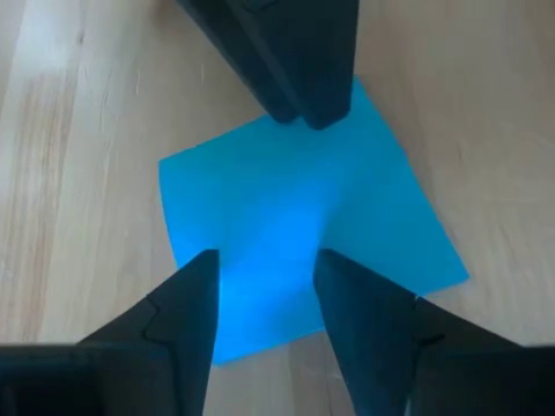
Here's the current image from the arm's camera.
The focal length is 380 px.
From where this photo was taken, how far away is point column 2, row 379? 1.3 in
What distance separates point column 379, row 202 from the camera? 5.3 in
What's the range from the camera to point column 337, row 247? 5.1 in
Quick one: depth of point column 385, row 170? 5.4 in
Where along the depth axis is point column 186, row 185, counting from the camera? 5.8 in
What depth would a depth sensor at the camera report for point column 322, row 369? 4.5 in
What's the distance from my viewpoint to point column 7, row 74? 7.4 in
